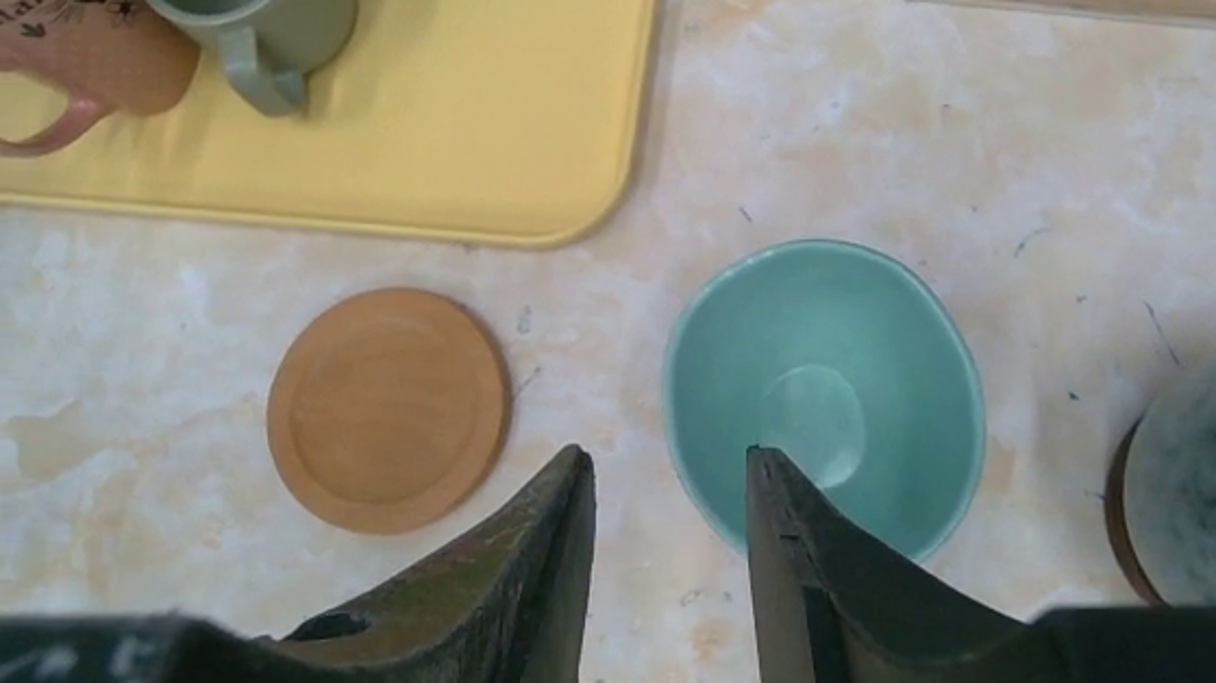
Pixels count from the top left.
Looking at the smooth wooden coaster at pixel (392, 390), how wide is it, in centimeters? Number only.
8.9
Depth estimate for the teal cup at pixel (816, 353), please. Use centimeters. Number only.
28.4
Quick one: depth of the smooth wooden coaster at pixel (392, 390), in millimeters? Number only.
309
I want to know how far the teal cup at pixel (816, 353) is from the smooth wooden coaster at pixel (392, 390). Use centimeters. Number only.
15.3
